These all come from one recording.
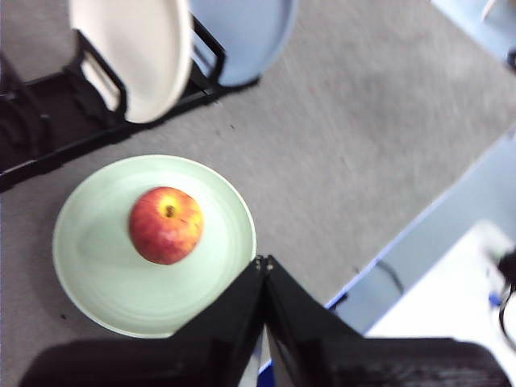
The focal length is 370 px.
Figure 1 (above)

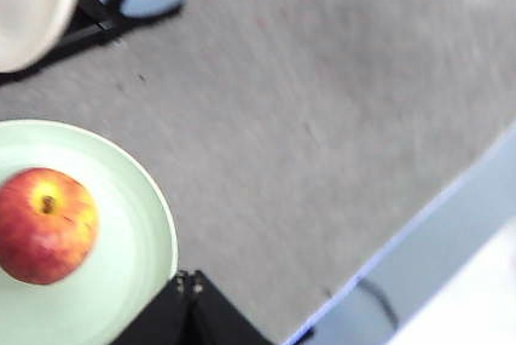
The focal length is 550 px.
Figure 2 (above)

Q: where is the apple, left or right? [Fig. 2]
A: left
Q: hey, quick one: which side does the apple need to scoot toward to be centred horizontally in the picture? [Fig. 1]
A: right
